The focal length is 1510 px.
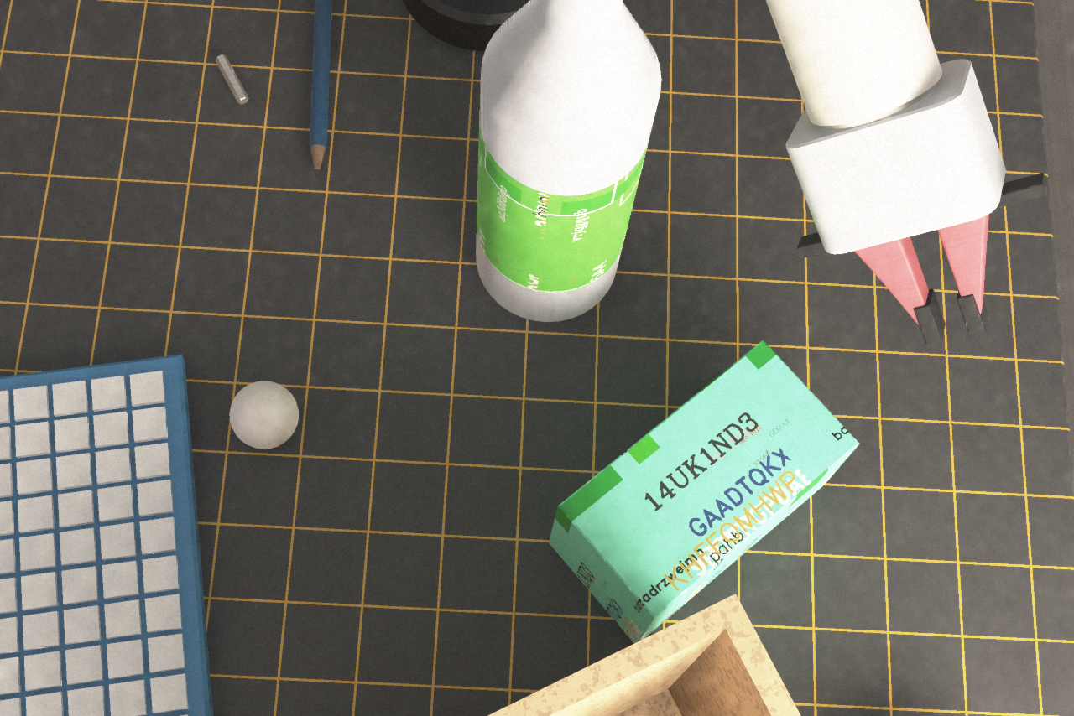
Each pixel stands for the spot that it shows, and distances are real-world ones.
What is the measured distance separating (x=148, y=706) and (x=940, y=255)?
470 mm

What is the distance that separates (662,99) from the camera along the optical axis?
84.5 cm

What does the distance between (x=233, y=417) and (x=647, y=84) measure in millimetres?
270

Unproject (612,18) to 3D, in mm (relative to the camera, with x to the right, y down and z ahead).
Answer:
(29, -129, 573)

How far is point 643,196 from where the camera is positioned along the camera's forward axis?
823 millimetres

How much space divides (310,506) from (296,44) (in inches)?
10.51

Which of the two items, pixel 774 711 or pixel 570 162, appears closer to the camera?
pixel 774 711

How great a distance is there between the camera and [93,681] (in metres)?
0.71

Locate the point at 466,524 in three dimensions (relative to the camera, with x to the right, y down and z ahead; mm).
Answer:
(-35, 83, 756)

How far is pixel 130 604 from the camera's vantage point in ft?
2.35

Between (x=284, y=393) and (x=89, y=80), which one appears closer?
(x=284, y=393)

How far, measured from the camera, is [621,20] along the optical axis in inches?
23.08

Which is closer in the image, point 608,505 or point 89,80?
point 608,505

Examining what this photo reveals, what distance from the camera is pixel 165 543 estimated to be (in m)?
0.73

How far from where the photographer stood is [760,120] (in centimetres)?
84.3

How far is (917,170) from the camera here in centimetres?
64.1

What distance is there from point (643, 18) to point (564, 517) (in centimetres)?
32.1
